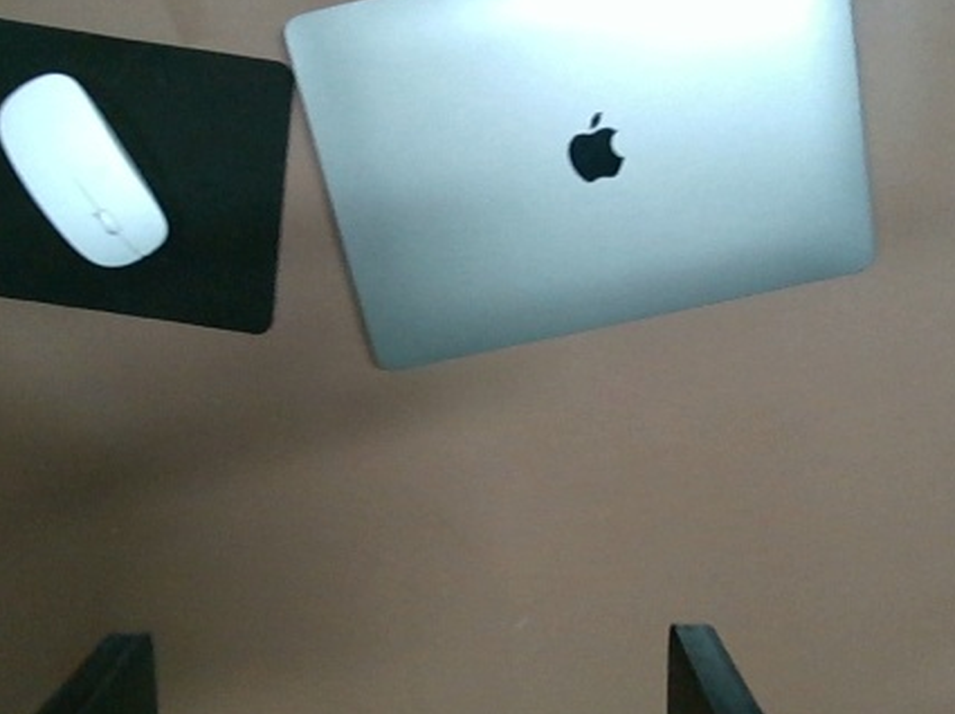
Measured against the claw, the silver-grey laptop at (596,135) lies right.
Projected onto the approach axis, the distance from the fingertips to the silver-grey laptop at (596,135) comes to 34 cm.
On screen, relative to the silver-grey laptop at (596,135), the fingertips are lower.
